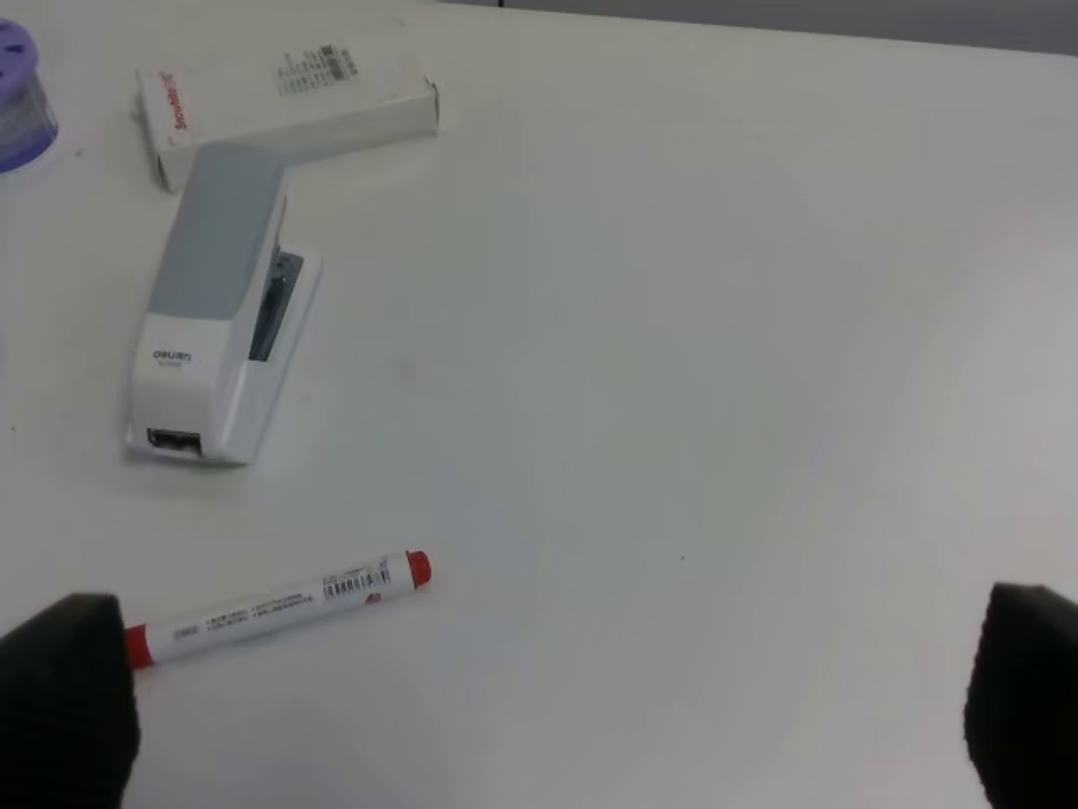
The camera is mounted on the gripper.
Query: I'd like the real length of the stapler at x=229, y=299, please. Answer in m. Just the number.
Result: 0.138
Query: Tell me the distance from the camera to the stapler at x=229, y=299. Answer in m. Just the number.
Result: 0.423
